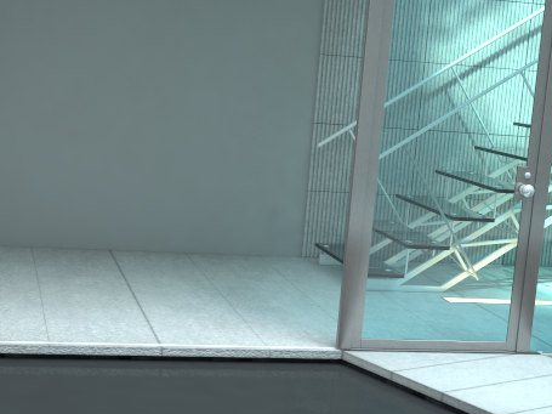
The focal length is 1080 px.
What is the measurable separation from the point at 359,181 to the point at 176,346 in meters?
1.00

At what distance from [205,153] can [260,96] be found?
46 centimetres

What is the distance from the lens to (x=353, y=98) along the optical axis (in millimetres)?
6417

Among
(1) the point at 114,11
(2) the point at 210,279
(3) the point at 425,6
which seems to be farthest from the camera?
(1) the point at 114,11

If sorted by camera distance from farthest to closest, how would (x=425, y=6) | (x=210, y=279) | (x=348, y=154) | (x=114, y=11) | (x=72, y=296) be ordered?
1. (x=348, y=154)
2. (x=114, y=11)
3. (x=210, y=279)
4. (x=72, y=296)
5. (x=425, y=6)

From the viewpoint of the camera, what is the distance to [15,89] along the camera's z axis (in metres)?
5.91

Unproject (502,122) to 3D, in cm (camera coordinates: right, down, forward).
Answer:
(94, -35, 453)

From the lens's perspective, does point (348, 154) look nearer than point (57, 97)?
No

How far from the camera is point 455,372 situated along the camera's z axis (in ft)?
14.2

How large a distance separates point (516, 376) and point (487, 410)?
43cm

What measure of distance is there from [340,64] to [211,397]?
116 inches

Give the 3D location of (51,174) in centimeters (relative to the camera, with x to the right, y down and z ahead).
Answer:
(-127, -19, 604)

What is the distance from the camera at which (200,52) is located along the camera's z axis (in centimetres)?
615

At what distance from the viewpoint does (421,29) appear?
4372 millimetres

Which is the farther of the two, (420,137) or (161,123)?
(161,123)

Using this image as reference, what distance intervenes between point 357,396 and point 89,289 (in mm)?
1645

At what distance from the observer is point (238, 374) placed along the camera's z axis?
422 centimetres

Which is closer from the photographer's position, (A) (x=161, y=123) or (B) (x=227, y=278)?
(B) (x=227, y=278)

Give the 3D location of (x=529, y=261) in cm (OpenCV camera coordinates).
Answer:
(107, 23, 464)

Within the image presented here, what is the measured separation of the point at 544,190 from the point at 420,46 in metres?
0.83

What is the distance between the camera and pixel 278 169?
20.9 feet

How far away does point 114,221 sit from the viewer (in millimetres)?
6171

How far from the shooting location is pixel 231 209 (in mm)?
6338
